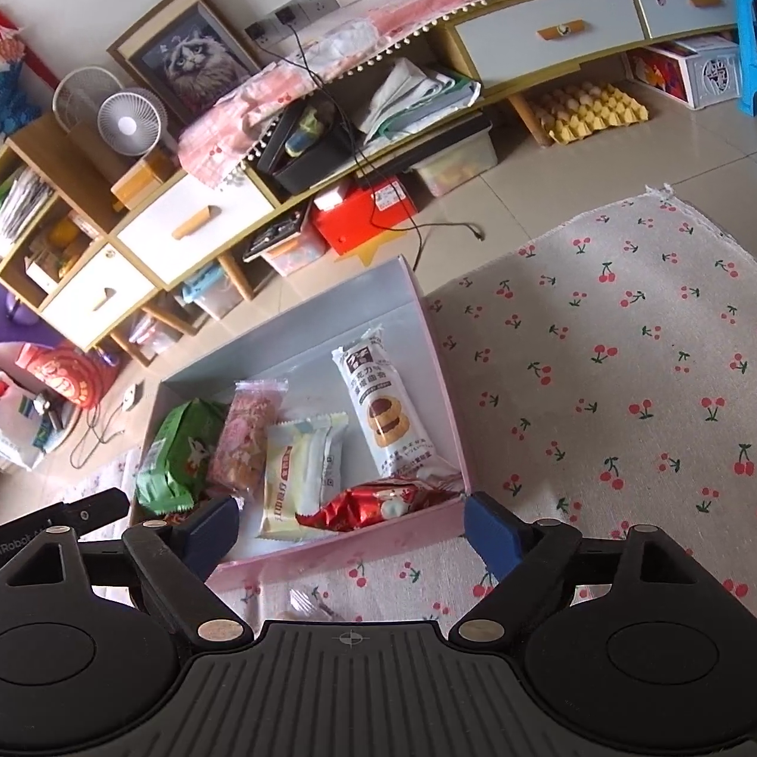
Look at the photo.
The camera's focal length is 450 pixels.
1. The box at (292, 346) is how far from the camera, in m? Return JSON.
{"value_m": 0.366}
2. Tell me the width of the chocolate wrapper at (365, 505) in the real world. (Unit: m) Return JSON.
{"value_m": 0.020}
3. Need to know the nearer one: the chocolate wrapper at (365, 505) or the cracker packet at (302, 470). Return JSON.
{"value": "chocolate wrapper"}
